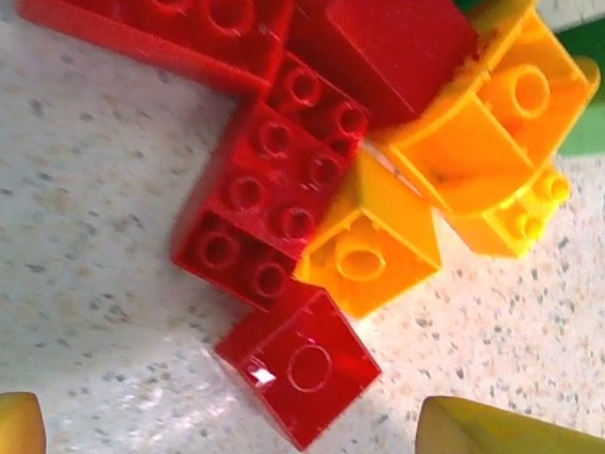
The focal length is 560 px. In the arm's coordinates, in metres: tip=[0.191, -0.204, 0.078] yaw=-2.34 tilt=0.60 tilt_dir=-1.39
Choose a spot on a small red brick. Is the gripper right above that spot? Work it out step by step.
Small red brick: at (298, 367)
Spot straight below the gripper: (141, 343)
Error right in the image ≈ 0.037 m
Error up in the image ≈ -0.005 m
Image right, in the arm's axes = (cos(yaw), sin(yaw)) = (cos(-2.34), sin(-2.34)) = (-0.696, -0.718)
Image up, in the arm's axes = (-sin(yaw), cos(yaw)) = (0.718, -0.696)
Move = error right · image right + error up · image up = 0.037 · (-0.696, -0.718) + (-0.005) · (0.718, -0.696) = (-0.029, -0.023) m
New position = tip + move = (0.191, -0.204) + (-0.029, -0.023) = (0.162, -0.227) m
Length of the move = √((-0.029)² + (-0.023)²) = 0.037 m
Lined up (within 0.02 m)? 0.037 ≥ 0.02, so no
